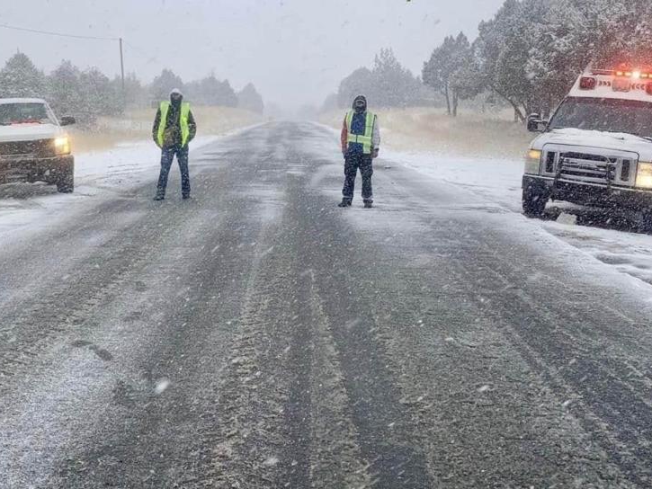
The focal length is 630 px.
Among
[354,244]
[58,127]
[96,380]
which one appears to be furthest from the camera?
[58,127]

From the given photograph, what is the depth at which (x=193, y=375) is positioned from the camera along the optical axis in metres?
3.61

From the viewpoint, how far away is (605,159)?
29.7 feet

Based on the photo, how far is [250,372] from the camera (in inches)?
144

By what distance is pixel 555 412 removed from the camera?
332 centimetres

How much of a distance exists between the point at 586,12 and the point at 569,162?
18.5 m

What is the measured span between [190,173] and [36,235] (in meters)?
7.46

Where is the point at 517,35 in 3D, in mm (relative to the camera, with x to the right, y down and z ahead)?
(10399, -11379, 35059)

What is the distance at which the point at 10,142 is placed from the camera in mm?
10523

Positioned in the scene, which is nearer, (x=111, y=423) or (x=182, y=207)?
(x=111, y=423)

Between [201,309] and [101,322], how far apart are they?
0.74 metres

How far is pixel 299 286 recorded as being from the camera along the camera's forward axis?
543 centimetres

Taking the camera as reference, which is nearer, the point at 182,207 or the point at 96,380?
the point at 96,380

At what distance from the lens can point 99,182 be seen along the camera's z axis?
13120 mm

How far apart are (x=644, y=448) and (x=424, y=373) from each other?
1174 millimetres

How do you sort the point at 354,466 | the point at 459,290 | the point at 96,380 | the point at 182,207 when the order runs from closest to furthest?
the point at 354,466, the point at 96,380, the point at 459,290, the point at 182,207

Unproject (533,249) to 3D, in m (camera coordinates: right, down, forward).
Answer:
(2.35, 0.06, 7.30)

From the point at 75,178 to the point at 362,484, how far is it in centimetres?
1309

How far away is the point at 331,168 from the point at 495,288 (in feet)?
36.5

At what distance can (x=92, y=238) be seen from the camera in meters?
7.39

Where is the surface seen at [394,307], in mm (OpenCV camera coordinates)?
(528, 493, 4952)

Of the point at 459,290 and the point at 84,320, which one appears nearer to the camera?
the point at 84,320

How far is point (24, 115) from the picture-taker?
1176 centimetres
